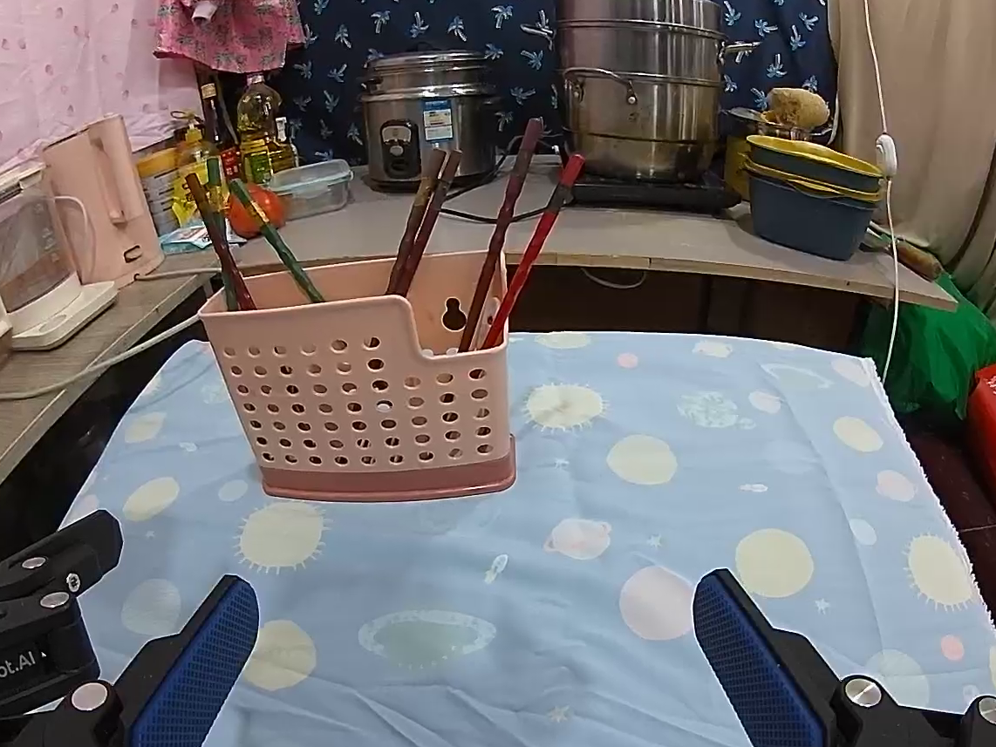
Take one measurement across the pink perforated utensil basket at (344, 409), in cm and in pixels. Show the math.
True size ≈ 16.0 cm
Edge pixels: (350, 262), (371, 501)
Size in pixels = sqrt((371 - 350)^2 + (501 - 262)^2) = 240 px
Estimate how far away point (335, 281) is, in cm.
33.4
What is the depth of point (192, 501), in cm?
37.2
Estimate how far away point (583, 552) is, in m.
0.312
